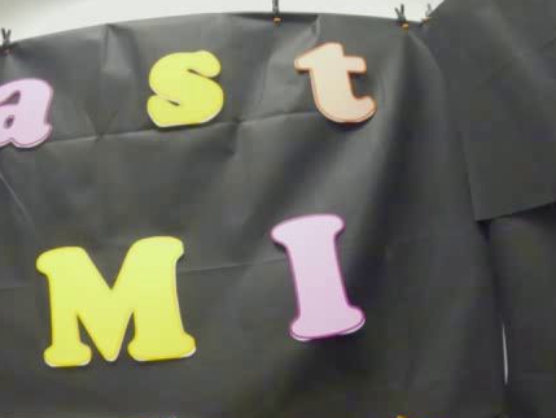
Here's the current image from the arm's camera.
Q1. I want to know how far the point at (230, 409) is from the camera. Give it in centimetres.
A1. Close to 79.3 centimetres.

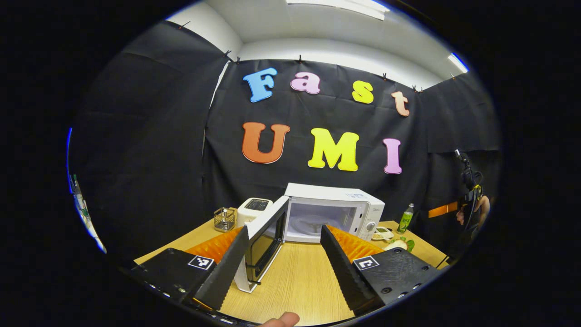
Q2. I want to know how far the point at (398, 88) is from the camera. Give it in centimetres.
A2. Close to 80.7 centimetres.

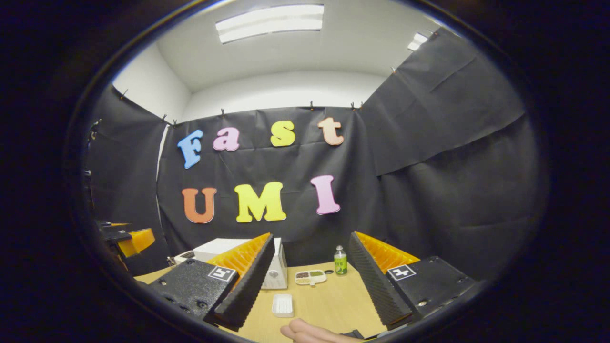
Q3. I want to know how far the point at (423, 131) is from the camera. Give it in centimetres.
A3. Close to 62.8 centimetres.

